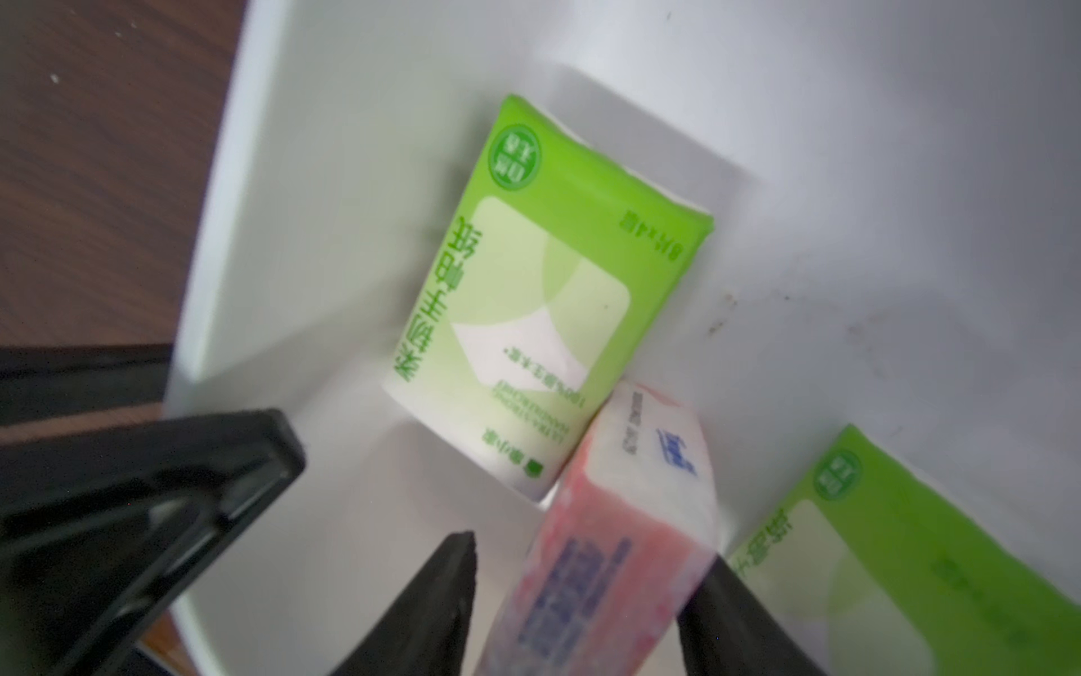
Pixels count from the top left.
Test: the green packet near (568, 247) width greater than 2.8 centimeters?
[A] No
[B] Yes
B
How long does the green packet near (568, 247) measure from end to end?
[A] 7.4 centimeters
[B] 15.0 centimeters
A
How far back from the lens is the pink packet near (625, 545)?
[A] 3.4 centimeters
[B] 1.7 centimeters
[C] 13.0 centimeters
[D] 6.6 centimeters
D
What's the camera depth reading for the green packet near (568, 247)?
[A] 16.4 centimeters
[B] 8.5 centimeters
B
